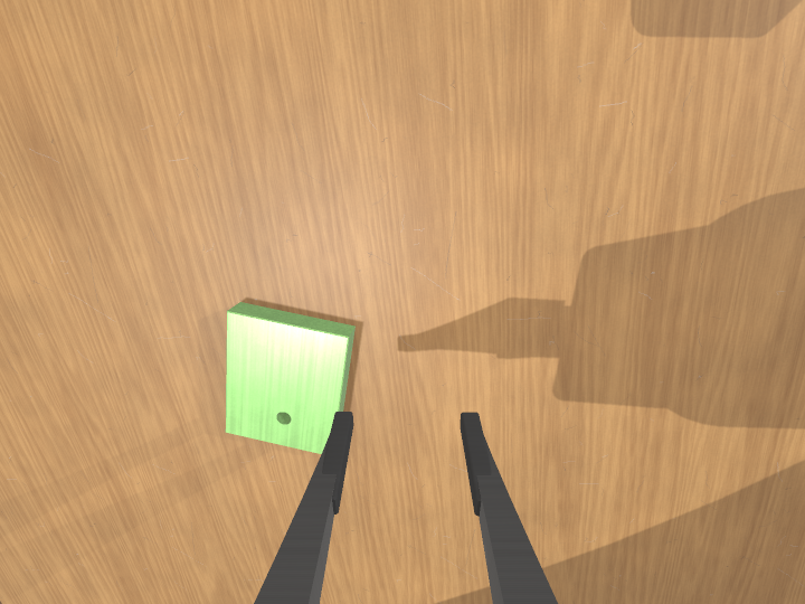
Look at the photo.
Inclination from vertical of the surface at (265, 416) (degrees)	90
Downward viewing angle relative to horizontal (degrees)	69
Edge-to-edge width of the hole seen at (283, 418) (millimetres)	7
